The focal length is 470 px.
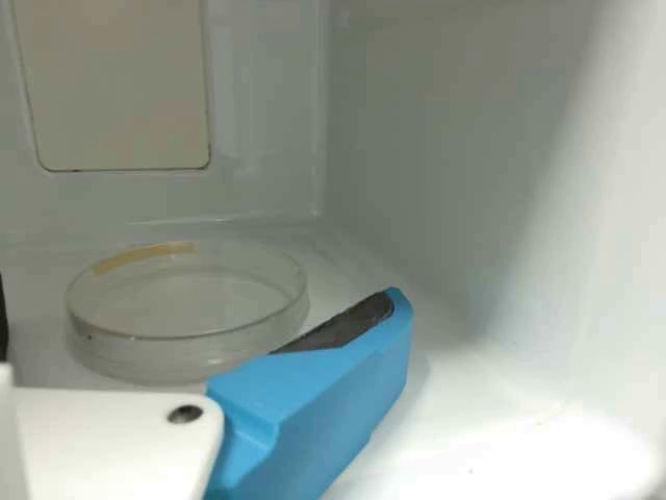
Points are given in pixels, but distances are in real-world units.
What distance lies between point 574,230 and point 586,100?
3.5 centimetres

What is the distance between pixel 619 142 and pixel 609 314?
0.147ft

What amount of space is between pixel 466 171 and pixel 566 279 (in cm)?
5.5

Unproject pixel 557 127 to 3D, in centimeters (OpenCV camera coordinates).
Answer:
(6.5, -3.5, 13.6)

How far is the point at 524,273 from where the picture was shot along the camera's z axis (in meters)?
0.151

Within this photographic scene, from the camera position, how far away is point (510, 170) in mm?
154

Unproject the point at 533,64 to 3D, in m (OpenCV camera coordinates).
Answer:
(0.060, -0.056, 0.142)

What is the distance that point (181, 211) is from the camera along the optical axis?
272mm

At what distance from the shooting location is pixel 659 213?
0.112 metres

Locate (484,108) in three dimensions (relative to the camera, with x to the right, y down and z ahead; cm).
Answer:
(5.2, -4.8, 16.2)

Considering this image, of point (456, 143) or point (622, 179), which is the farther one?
point (456, 143)

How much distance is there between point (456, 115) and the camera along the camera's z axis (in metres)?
0.176

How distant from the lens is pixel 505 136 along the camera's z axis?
0.154 meters

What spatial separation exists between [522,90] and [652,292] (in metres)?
0.070

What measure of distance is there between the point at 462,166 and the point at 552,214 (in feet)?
0.143

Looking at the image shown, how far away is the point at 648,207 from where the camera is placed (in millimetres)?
114

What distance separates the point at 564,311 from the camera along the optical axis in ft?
0.455

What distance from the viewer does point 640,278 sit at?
0.118m

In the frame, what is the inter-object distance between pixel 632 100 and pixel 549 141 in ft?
0.084
